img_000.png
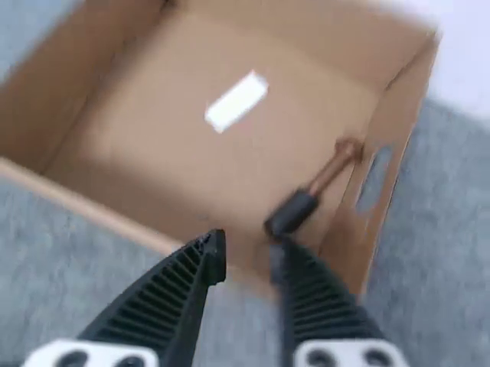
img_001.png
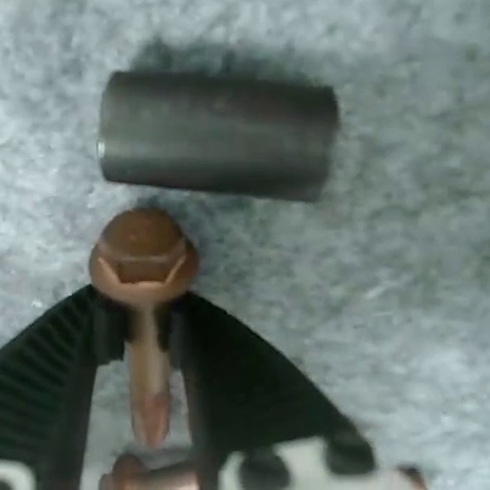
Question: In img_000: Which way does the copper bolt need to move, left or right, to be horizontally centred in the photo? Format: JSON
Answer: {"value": "left"}

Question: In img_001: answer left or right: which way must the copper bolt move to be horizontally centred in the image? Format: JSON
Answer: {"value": "right"}

